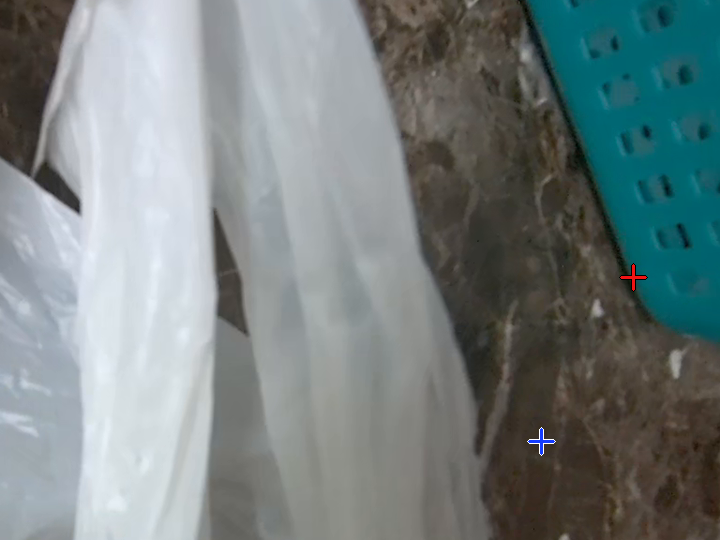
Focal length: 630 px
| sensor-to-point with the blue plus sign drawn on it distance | 166 millimeters |
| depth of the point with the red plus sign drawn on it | 178 millimeters |
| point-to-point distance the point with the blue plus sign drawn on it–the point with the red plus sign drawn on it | 43 millimeters |
